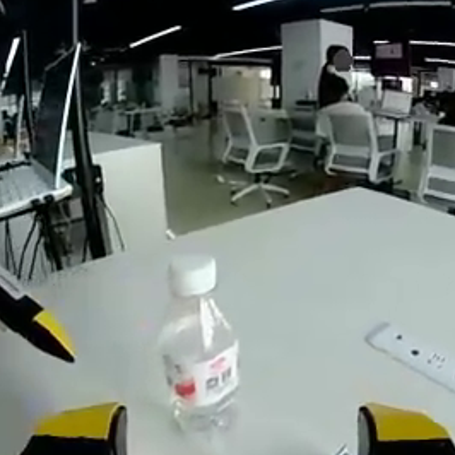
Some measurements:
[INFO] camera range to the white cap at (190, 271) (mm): 231
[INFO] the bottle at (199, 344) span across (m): 0.057
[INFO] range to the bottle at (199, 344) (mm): 246
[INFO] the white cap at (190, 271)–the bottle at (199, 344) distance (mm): 55
